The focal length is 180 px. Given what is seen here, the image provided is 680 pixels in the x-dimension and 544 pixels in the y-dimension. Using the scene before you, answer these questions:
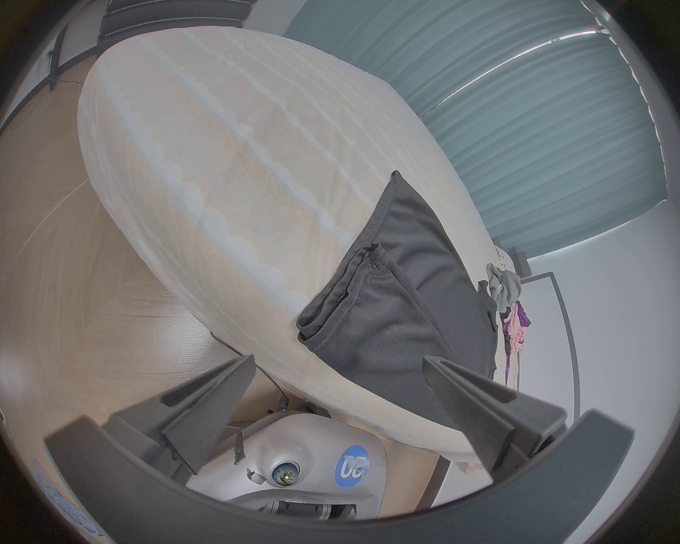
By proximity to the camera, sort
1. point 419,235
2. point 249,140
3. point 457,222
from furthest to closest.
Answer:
point 457,222 → point 419,235 → point 249,140

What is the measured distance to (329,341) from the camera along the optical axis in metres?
0.15

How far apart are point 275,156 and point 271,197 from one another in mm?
50

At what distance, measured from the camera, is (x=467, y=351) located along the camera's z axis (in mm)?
310

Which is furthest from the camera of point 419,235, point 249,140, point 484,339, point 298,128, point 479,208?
point 479,208

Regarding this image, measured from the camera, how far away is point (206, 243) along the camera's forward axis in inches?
4.41

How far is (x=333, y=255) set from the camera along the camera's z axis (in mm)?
162

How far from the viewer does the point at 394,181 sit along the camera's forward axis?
27.2 cm

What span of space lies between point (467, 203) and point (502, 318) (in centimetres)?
61.9

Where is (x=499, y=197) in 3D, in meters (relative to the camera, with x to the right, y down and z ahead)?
(1.453, -0.680, 1.256)

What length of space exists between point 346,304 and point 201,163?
6.36 inches

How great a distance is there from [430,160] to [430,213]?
16.06 inches

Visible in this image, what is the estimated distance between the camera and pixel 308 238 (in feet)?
0.49

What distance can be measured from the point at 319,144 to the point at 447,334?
334mm

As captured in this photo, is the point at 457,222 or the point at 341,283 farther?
the point at 457,222

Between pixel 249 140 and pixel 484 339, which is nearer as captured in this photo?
pixel 249 140

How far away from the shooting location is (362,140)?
0.865 ft

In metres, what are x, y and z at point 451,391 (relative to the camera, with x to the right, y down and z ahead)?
(0.050, 0.053, 0.064)

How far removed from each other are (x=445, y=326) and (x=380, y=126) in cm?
42.7

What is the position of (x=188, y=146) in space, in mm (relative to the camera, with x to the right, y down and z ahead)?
(-119, -100, 101)

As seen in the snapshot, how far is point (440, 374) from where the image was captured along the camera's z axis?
74 millimetres

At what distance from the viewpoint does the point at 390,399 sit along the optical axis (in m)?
0.18

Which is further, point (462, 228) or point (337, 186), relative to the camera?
point (462, 228)
